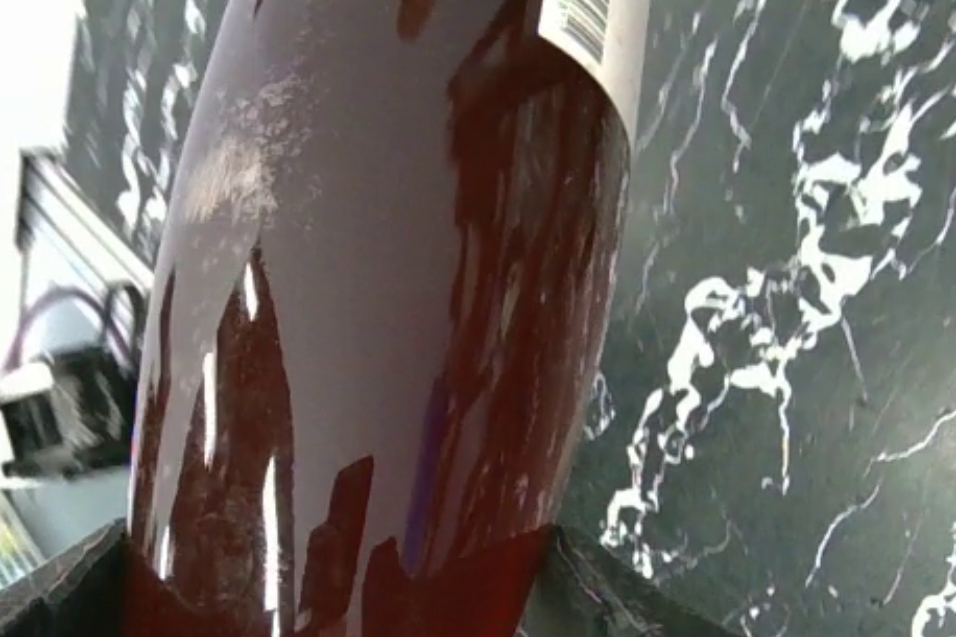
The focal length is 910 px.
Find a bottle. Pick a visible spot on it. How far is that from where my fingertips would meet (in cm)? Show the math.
Where the fingertips would meet: pixel (341, 540), depth: about 14.9 cm
Bottle: pixel (385, 268), depth: about 11.5 cm
Forward = object depth - fingertip depth = 11.5 - 14.9 = -3.4 cm
Right of the fingertips: about 0.7 cm
Down from the fingertips: about -3.9 cm
Total distance = sqrt(forward^2 + right^2 + down^2) = sqrt((-3.4)^2 + 0.7^2 + (-3.9)^2) = 5.2 cm
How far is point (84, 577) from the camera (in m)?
0.115
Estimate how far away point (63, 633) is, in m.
0.105
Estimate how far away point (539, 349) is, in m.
0.122
